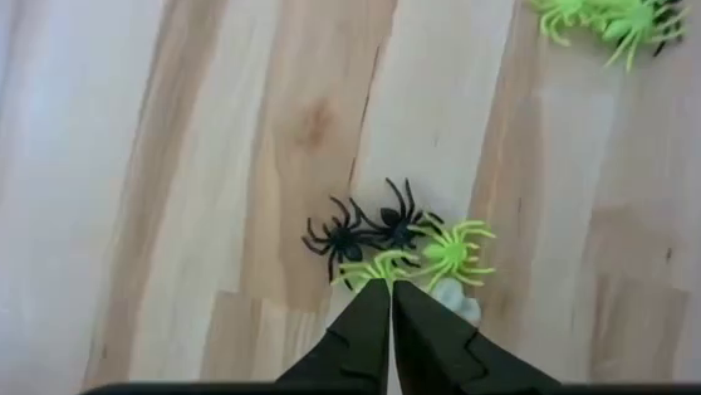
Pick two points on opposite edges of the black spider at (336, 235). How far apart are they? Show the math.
Physical size ≈ 2.4 cm
Opposite edges: (311, 251), (366, 217)
Apparent size = √((366 − 311)² + (251 − 217)²) = 65 px
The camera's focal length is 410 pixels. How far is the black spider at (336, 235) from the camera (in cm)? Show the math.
Distance from the camera = focal length × physical size / apparent size = 410 × 2.4 / 65 = 15.1 cm
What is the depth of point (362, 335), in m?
0.07
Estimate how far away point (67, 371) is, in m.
0.15
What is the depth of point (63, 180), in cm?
15.4
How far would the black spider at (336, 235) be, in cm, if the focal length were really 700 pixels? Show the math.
Distance from the camera = focal length × physical size / apparent size = 700 × 2.4 / 65 = 25.8 cm
